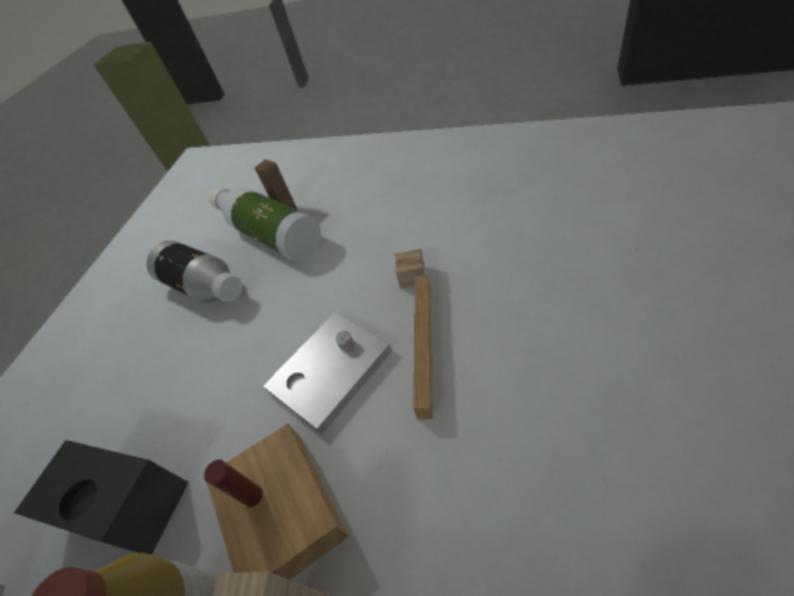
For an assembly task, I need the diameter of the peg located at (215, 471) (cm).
1.6 cm

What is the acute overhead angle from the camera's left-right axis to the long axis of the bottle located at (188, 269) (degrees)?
31 deg

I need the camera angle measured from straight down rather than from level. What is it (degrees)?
41 deg

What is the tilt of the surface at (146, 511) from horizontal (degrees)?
90 deg

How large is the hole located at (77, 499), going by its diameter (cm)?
2.9 cm

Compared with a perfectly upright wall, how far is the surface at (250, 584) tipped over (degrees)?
90 deg

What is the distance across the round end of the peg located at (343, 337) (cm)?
1.5 cm

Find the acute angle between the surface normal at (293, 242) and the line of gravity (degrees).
90 deg

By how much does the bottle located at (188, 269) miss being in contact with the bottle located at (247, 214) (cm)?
4.8 cm

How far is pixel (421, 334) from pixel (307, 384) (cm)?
11.4 cm

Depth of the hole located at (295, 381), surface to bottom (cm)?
0.6 cm

